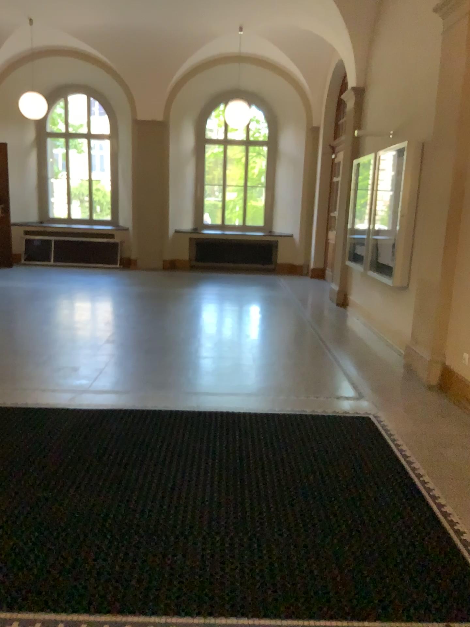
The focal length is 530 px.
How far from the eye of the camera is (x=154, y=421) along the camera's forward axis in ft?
12.0

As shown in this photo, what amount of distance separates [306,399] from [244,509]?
1652mm

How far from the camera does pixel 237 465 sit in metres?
3.06

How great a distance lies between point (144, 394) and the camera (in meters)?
4.15

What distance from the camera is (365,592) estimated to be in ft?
6.81

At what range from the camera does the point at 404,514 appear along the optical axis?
2635 millimetres

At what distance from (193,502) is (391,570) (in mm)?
987

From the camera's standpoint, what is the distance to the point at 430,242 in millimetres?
4625

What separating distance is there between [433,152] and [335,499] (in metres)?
3.29

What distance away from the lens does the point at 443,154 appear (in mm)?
4441

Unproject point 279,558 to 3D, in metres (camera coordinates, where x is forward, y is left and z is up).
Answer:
(2.26, -0.19, -1.08)

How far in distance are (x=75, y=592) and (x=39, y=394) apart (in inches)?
89.0

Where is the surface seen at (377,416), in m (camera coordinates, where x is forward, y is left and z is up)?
(3.87, -1.05, -0.81)

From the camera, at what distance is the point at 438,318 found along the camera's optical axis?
443 cm

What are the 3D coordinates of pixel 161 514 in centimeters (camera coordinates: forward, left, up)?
(256, 35, -101)

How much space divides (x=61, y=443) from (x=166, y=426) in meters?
0.69

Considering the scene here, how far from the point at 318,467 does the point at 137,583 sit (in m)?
1.33

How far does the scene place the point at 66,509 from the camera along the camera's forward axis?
256cm
